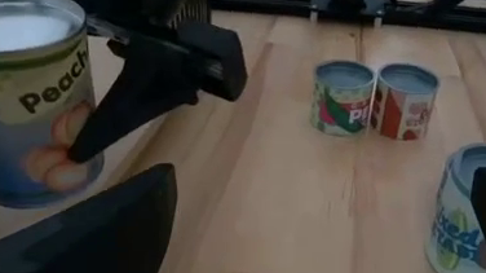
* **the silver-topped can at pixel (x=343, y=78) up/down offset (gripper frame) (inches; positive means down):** 2.3
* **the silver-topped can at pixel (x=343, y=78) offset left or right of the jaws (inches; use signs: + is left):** -1.5
